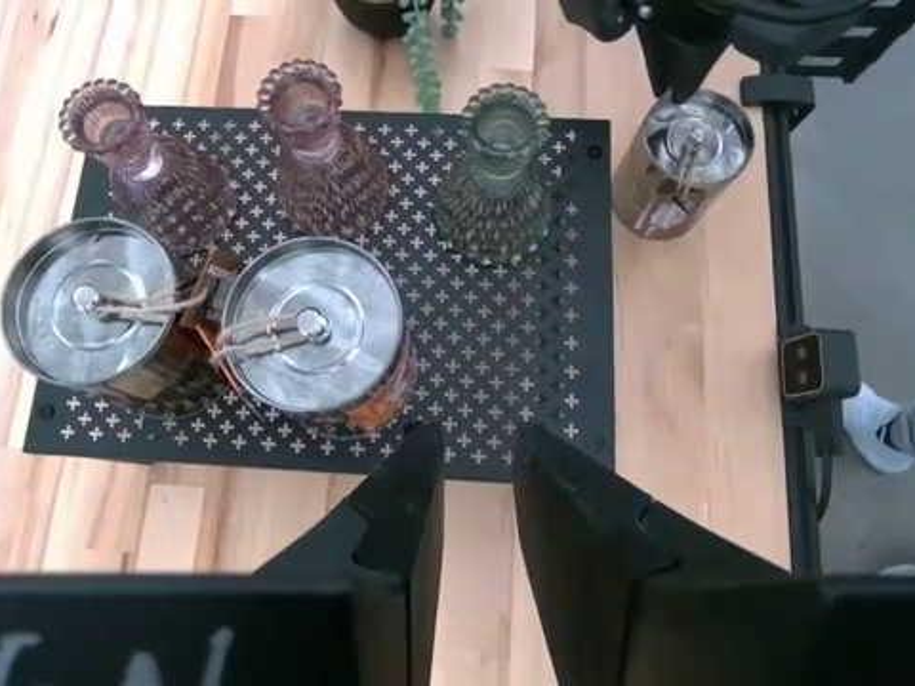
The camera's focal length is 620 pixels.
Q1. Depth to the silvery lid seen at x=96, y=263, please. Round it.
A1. Approximately 27 cm.

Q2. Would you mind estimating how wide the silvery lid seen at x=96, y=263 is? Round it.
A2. Looks like 8 cm.

